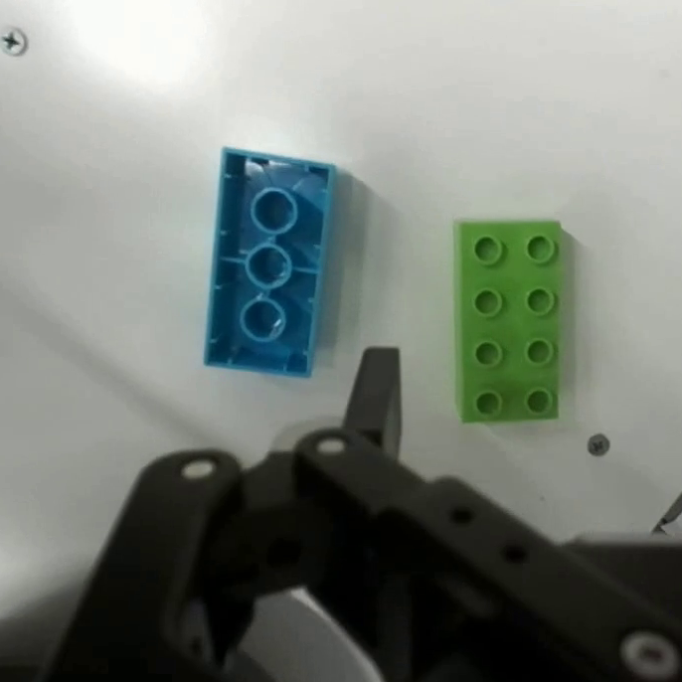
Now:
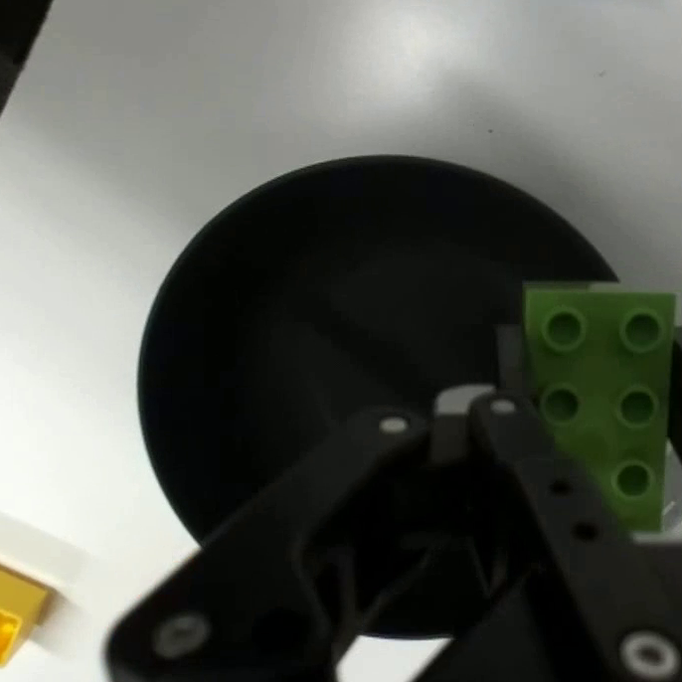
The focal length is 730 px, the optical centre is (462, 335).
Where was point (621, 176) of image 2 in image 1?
hidden
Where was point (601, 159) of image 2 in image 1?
hidden
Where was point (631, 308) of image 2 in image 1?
moved
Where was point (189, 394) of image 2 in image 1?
out of view
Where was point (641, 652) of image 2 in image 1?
on the gripper
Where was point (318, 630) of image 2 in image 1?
on the gripper
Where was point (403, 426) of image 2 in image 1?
on the gripper
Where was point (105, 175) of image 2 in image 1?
out of view
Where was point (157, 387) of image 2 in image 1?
out of view
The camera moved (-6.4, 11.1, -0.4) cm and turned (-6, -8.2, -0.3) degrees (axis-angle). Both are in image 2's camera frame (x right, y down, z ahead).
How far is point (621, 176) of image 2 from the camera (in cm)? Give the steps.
In image 1: hidden, so can't triangulate
Estimated depth ≈ 27.6 cm
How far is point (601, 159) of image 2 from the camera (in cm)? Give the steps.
In image 1: hidden, so can't triangulate
Estimated depth ≈ 27.4 cm
